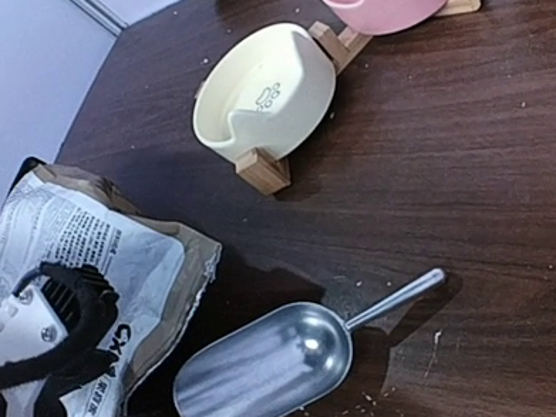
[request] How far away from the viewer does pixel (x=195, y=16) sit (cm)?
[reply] Estimated at 66.9 cm.
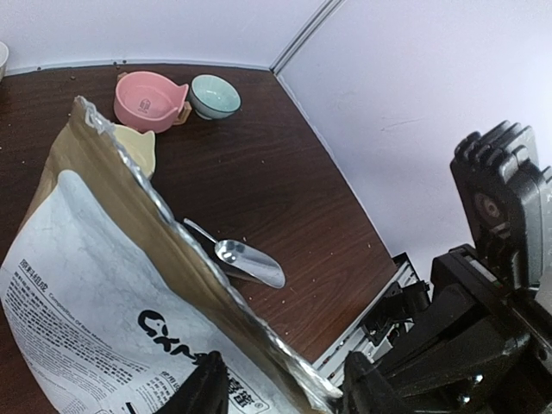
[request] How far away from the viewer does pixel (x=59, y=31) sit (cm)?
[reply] Estimated at 35.7 cm.
